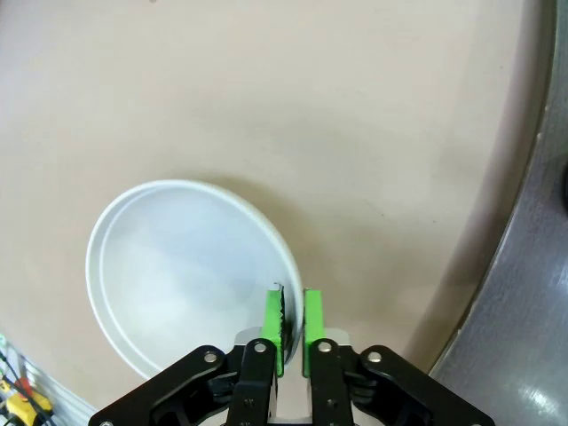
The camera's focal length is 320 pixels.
the tray near (532,221) depth (from camera)	6.0 in
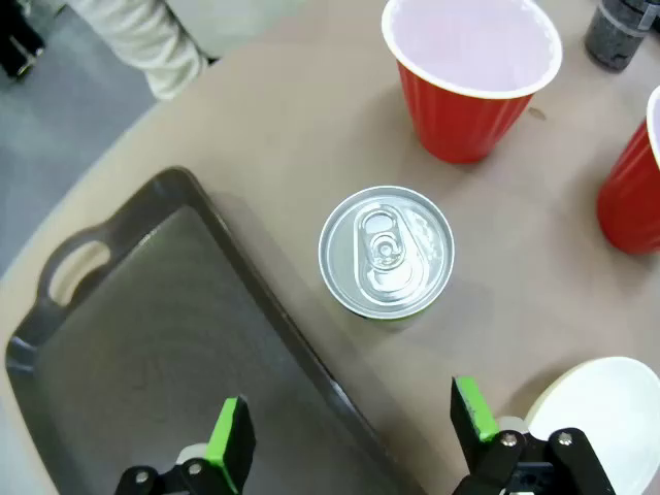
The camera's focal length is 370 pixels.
the spot at pixel (440,119) depth (from camera)	7.5 in
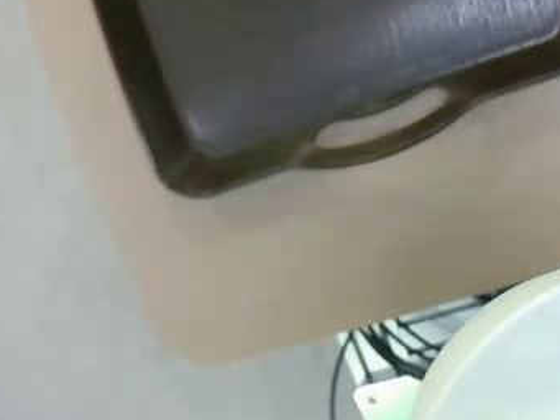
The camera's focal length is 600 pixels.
the spot at pixel (417,220) depth (from camera)	13.9 in
